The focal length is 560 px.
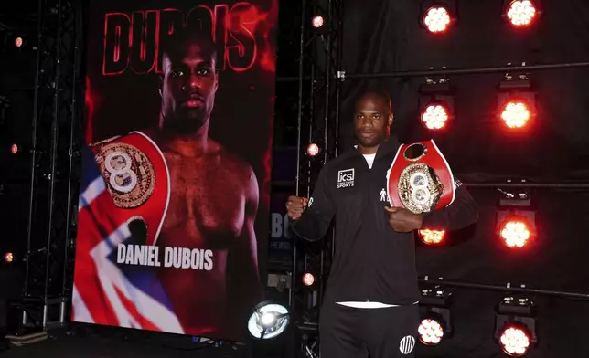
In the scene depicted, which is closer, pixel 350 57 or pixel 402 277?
pixel 402 277

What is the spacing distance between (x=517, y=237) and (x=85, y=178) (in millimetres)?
4426

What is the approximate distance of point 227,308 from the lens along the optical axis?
18.2 ft

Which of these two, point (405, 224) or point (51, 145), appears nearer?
point (405, 224)

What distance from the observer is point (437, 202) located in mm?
2859

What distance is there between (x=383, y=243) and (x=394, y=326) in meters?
0.44

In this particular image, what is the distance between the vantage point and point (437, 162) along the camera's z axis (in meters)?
2.88

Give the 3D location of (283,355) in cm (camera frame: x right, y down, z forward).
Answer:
(-9, 143, 453)

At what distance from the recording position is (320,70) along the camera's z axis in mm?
5578

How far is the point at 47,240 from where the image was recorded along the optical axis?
634 cm

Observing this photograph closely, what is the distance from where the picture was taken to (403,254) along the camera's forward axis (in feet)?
9.99

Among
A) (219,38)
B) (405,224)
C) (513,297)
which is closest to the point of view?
(405,224)

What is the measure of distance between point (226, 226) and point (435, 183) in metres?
3.11

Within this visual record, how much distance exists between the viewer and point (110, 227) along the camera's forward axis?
598 cm

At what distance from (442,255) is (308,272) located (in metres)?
1.24

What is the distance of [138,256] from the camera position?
230 inches

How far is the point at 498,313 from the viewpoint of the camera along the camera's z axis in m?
4.82

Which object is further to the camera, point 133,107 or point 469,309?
point 133,107

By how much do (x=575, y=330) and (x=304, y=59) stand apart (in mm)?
3460

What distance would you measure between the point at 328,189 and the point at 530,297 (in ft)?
8.51

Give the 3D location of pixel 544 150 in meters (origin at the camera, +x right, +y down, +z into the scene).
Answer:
(2.20, -0.25, 4.91)

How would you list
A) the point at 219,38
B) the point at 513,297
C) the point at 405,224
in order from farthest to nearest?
the point at 219,38 → the point at 513,297 → the point at 405,224

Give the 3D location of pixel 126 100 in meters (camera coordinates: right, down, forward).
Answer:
(-1.82, -0.85, 6.07)
